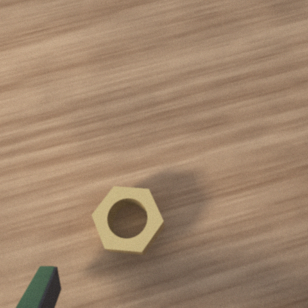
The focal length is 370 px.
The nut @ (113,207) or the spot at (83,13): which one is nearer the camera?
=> nut @ (113,207)
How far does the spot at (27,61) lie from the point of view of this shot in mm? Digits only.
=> 196
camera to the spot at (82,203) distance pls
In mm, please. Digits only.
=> 167
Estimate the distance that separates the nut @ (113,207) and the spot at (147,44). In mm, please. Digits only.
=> 91
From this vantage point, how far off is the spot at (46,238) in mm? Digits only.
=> 163
